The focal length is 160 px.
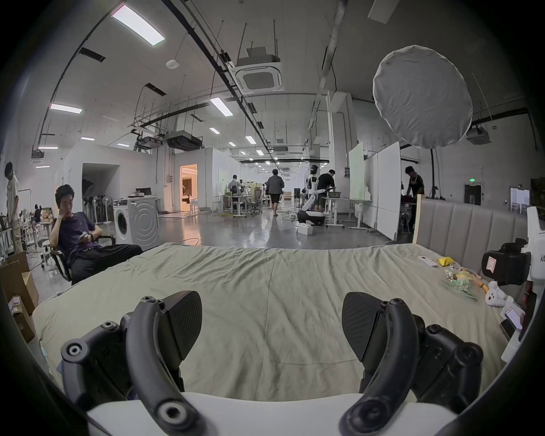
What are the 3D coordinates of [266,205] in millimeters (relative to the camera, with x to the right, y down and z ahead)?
(-275, -581, 7349)

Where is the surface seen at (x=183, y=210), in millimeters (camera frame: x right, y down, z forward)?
(-4145, -393, 6769)

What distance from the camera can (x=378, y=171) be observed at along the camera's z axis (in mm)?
2936

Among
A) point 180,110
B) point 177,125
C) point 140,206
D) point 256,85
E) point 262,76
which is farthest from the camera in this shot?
point 177,125

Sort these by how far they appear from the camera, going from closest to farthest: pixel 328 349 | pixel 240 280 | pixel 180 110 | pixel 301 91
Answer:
1. pixel 328 349
2. pixel 240 280
3. pixel 180 110
4. pixel 301 91

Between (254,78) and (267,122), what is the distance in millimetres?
4872

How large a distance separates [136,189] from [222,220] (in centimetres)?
439.1

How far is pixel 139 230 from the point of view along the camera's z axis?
1.876 m

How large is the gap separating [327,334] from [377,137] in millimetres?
8092

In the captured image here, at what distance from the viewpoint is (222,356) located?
0.883 feet

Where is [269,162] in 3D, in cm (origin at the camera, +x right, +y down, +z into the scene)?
(-13.9, -265.7, 739.5)

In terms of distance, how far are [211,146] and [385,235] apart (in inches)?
314.13

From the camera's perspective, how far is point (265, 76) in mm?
2412

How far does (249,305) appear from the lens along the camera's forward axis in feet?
1.558

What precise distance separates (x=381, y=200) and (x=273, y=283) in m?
3.313

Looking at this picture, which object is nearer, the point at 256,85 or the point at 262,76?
the point at 262,76

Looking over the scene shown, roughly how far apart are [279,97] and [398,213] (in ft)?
20.673

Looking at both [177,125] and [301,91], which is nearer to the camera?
[301,91]

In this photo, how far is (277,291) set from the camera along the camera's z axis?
1.816 feet

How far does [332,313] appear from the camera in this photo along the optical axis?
418 millimetres

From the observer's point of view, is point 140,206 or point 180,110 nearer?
point 140,206

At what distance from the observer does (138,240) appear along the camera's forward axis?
1.842 m

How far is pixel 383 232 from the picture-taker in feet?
9.193
